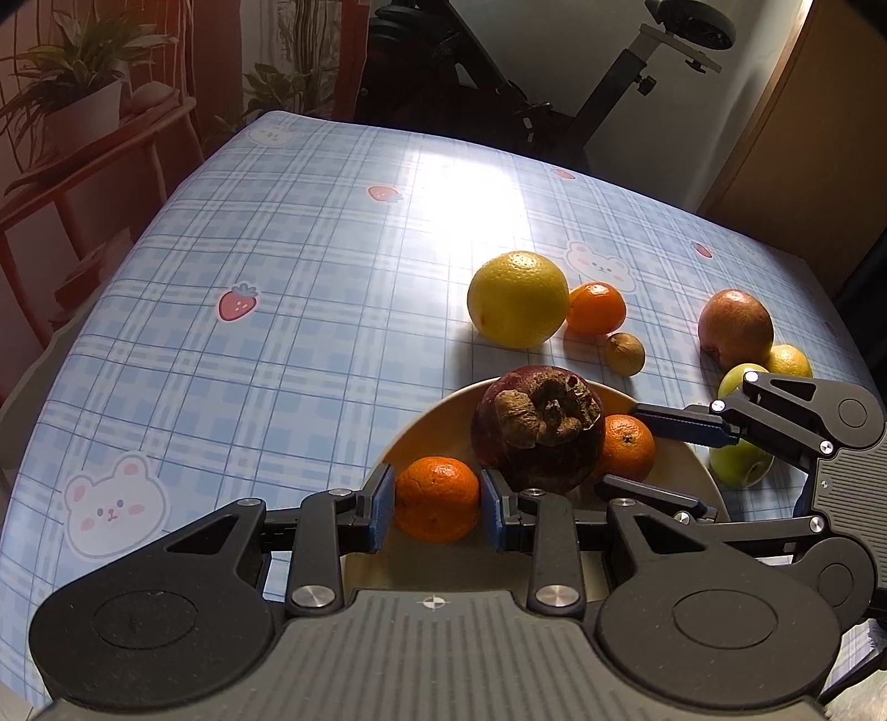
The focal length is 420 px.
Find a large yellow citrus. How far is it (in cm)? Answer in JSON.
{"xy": [519, 300], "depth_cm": 20.7}
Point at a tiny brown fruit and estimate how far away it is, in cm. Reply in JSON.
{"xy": [624, 354], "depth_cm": 23.2}
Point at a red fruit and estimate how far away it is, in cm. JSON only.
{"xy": [735, 328], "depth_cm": 24.2}
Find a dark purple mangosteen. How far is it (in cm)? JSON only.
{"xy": [538, 438], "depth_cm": 15.2}
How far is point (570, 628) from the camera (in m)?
0.052
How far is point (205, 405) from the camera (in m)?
0.190
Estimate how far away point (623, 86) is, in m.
0.692
